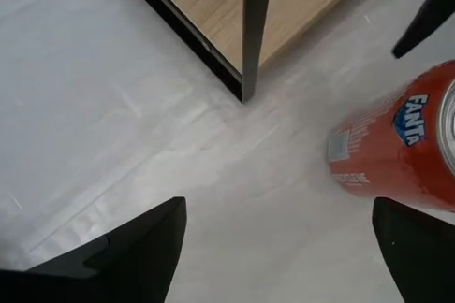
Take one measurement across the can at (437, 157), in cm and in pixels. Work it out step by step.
True size ≈ 5.8 cm
Opposite edges: (437, 66), (437, 209)
Size in pixels = 209 − 66 = 143 px
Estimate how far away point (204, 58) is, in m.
0.22
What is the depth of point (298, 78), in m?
0.23
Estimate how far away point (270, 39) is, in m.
0.18
